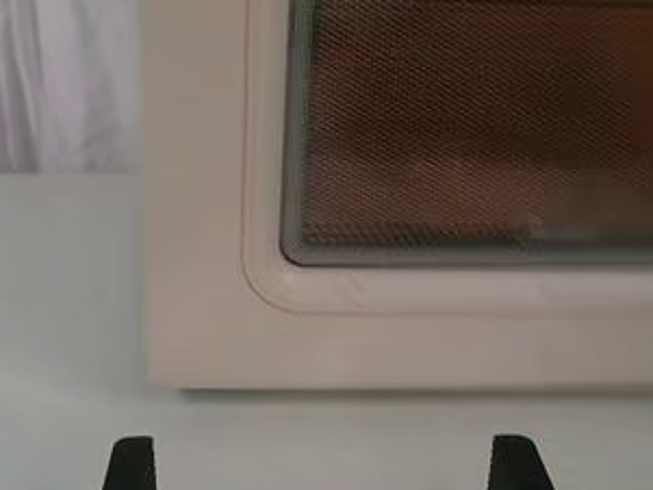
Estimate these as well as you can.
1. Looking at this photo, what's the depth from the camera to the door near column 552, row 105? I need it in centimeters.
34.4 centimeters, roughly.
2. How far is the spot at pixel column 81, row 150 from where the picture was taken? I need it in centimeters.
The spot at pixel column 81, row 150 sits about 66.9 centimeters away.
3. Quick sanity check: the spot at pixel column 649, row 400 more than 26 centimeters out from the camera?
yes
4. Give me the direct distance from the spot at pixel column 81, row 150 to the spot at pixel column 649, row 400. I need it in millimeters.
Around 453 millimeters, point to point.
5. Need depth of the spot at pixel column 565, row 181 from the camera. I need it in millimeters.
The depth is 362 millimeters.
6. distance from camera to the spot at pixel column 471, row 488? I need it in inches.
It's 14.1 inches away.
